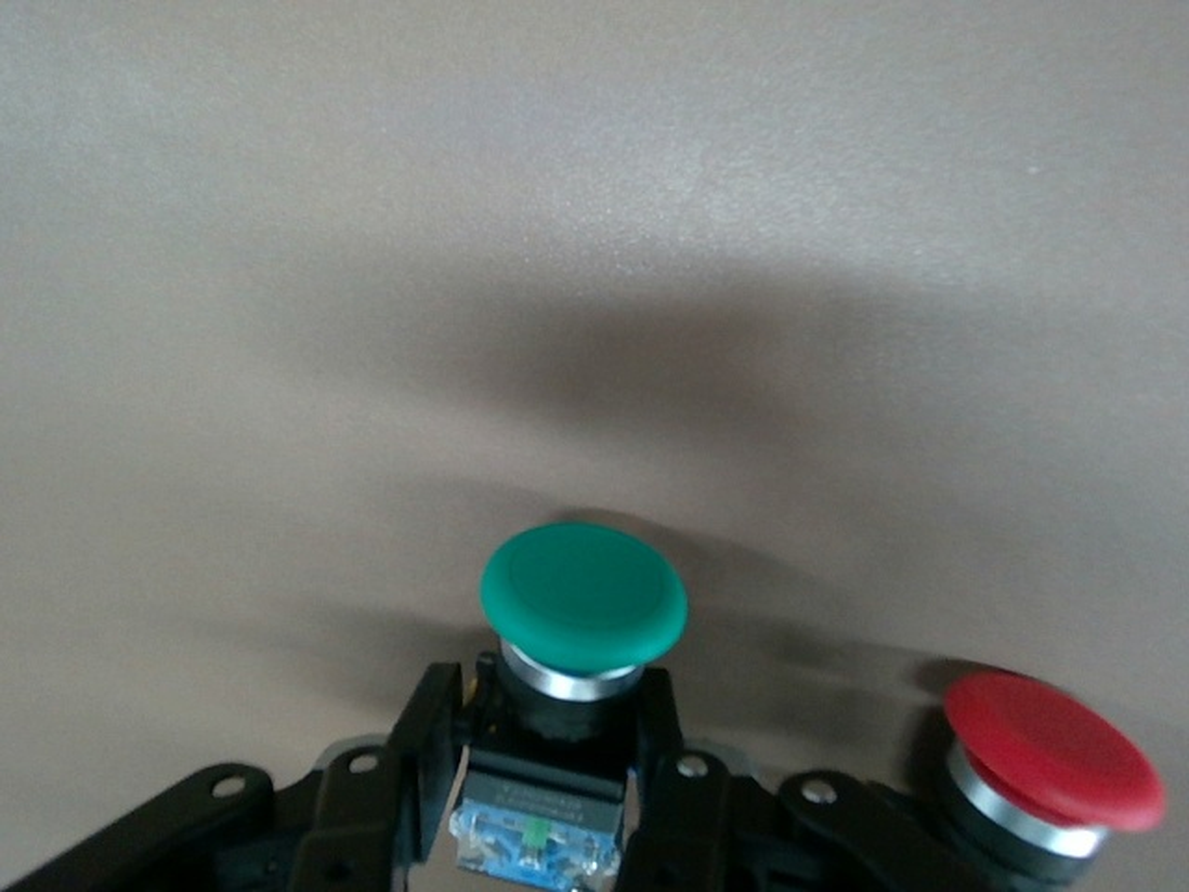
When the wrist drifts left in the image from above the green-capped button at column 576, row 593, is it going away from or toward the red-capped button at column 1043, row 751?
Away from

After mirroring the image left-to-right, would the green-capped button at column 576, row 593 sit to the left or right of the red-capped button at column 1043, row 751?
Right

